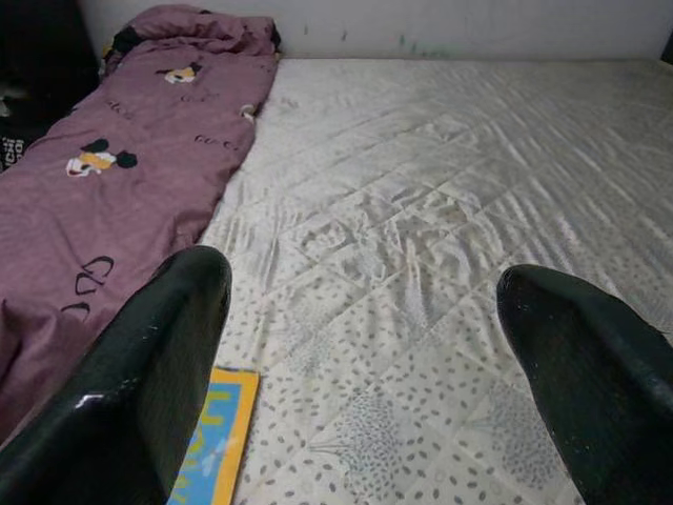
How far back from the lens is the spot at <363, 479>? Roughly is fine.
387 mm
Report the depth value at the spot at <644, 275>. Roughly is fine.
593 mm
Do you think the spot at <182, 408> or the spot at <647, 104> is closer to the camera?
The spot at <182, 408>
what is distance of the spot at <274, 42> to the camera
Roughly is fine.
1261 mm
